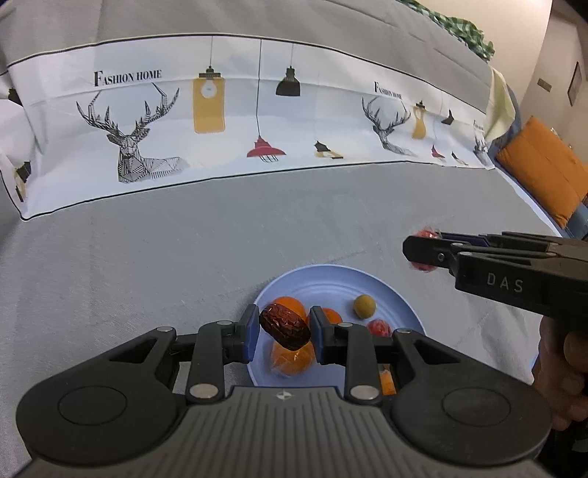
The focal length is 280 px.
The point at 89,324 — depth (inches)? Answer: roughly 8 inches
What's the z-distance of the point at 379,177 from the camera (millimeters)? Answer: roughly 537 millimeters
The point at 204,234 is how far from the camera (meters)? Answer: roughly 0.34 meters
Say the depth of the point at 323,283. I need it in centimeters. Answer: roughly 31 centimeters
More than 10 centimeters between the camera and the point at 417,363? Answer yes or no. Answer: no
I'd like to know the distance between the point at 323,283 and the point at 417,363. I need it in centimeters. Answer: roughly 24 centimeters
